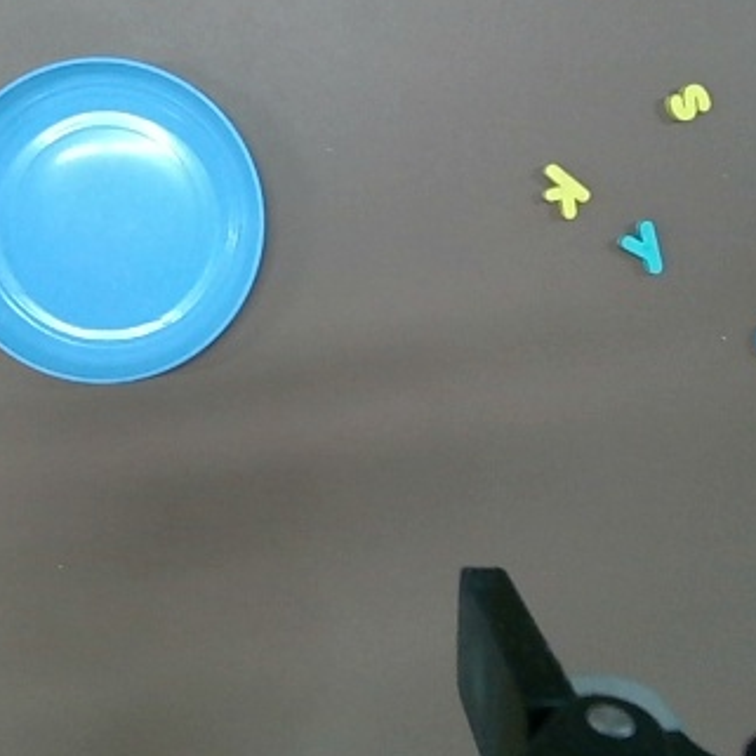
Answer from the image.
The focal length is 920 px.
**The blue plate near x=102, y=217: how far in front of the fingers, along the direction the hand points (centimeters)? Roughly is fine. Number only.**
41

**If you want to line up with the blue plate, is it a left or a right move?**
left

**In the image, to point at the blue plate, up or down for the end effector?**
up

